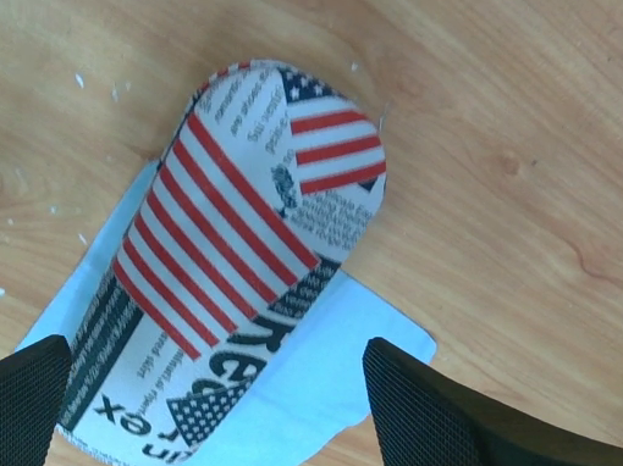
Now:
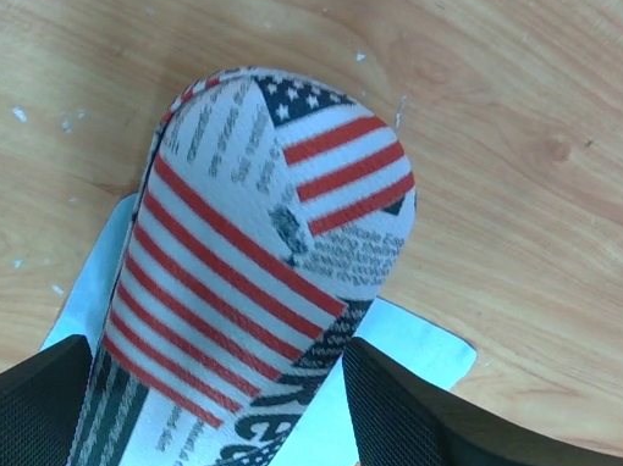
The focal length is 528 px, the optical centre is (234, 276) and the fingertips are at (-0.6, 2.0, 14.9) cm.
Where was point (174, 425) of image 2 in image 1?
[157, 352]
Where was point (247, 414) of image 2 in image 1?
[222, 349]
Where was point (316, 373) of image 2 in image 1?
[286, 322]
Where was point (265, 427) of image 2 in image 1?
[235, 366]
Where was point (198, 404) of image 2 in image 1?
[182, 334]
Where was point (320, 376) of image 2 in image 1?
[289, 325]
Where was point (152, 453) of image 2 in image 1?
[132, 378]
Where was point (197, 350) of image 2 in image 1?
[191, 281]
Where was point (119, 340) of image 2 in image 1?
[127, 264]
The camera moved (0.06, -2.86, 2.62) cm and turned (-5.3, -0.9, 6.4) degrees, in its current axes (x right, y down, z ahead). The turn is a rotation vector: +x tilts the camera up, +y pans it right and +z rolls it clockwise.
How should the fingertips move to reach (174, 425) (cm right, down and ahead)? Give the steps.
In image 1: (157, 352)
Lens distortion: small
With the camera's turn undone = (157, 352) rotated by (5.3, 0.9, -6.4) degrees = (172, 310)
Parallax in y = 310 - 425 = -115 px
Pixels from centre = 310 - 276 = 34 px
Depth = (focal length * move down - pixels from centre * move ahead) / parallax = (528 * (-2.86) - 34 * 2.62) / (-115) = (-1510.08 - 89.08) / (-115) = -1599.16 / (-115) = 13.9 cm
Right of the camera = (x - centre x) * depth / focal length = (174 - 234) * 13.9 / 528 = -1.6 cm
Down from the camera = (y - centre y) * depth / focal length = (425 - 276) * 13.9 / 528 = 3.9 cm
From the fingertips = (right, down, depth) - fingertips = (-1.6, 3.9, 13.9) - (-0.6, 2.0, 14.9) = (-1.0, 1.9, -1.0) cm
Between the fingers? yes
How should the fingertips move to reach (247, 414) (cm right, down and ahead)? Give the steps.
In image 1: (222, 349)
Lens distortion: small
With the camera's turn undone = (222, 349) rotated by (5.3, 0.9, -6.4) degrees = (236, 300)
Parallax in y = 300 - 414 = -114 px
Pixels from centre = 300 - 276 = 24 px
Depth = (focal length * move down - pixels from centre * move ahead) / parallax = (528 * (-2.86) - 24 * 2.62) / (-114) = (-1510.08 - 62.88) / (-114) = -1572.96 / (-114) = 13.8 cm
Right of the camera = (x - centre x) * depth / focal length = (247 - 234) * 13.8 / 528 = 0.3 cm
Down from the camera = (y - centre y) * depth / focal length = (414 - 276) * 13.8 / 528 = 3.6 cm
From the fingertips = (right, down, depth) - fingertips = (0.3, 3.6, 13.8) - (-0.6, 2.0, 14.9) = (0.9, 1.6, -1.1) cm
Between the fingers? yes
